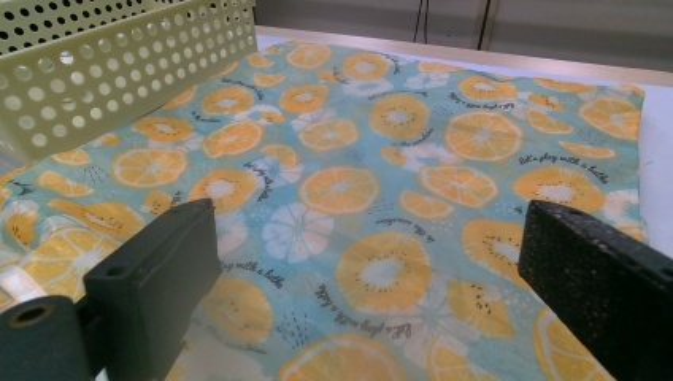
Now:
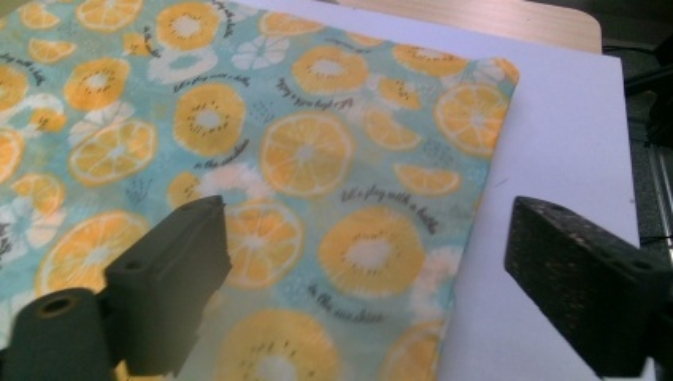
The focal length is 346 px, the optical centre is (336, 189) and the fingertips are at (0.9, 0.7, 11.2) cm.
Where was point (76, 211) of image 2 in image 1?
[311, 165]
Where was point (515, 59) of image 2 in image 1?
[636, 85]
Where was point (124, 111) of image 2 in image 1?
[328, 114]
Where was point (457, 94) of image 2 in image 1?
[595, 103]
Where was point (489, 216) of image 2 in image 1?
[647, 181]
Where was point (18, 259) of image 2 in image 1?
[281, 187]
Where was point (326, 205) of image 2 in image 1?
[507, 166]
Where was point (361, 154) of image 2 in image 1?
[529, 135]
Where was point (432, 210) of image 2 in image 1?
[601, 168]
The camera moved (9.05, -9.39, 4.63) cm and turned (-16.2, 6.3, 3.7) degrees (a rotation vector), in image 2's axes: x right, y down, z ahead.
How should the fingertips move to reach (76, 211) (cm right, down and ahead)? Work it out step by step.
Match in image 1: (311, 165)
Lens distortion: small
Corrected for the turn = (311, 165) rotated by (16.2, -6.3, -3.7) degrees = (264, 64)
Shift in x = 264 - 76 = 188 px
Pixels from centre = 264 - 336 = -72 px
Depth = (focal length * move right - pixels from centre * move ahead) / shift = (346 * 9.05 - (-72) * 4.63) / 188 = (3131.3 - (-333.36)) / 188 = 3464.66 / 188 = 18.4 cm
Right of the camera = (x - centre x) * depth / focal length = (76 - 336) * 18.4 / 346 = -13.8 cm
Down from the camera = (y - centre y) * depth / focal length = (211 - 189) * 18.4 / 346 = 1.2 cm
From the fingertips = (right, down, depth) - fingertips = (-13.8, 1.2, 18.4) - (0.9, 0.7, 11.2) = (-14.7, 0.5, 7.2) cm
If I closed now, would that point be between the fingertips? no
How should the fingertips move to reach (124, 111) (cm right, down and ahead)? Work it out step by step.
Match in image 1: (328, 114)
Lens distortion: small
Corrected for the turn = (328, 114) rotated by (16.2, -6.3, -3.7) degrees = (278, 2)
Shift in x = 278 - 124 = 154 px
Pixels from centre = 278 - 336 = -58 px
Depth = (focal length * move right - pixels from centre * move ahead) / shift = (346 * 9.05 - (-58) * 4.63) / 154 = (3131.3 - (-268.54)) / 154 = 3399.84 / 154 = 22.1 cm
Right of the camera = (x - centre x) * depth / focal length = (124 - 336) * 22.1 / 346 = -13.5 cm
Down from the camera = (y - centre y) * depth / focal length = (111 - 189) * 22.1 / 346 = -5.0 cm
From the fingertips = (right, down, depth) - fingertips = (-13.5, -5.0, 22.1) - (0.9, 0.7, 11.2) = (-14.4, -5.7, 10.9) cm
If I closed now, would that point be between the fingertips? no
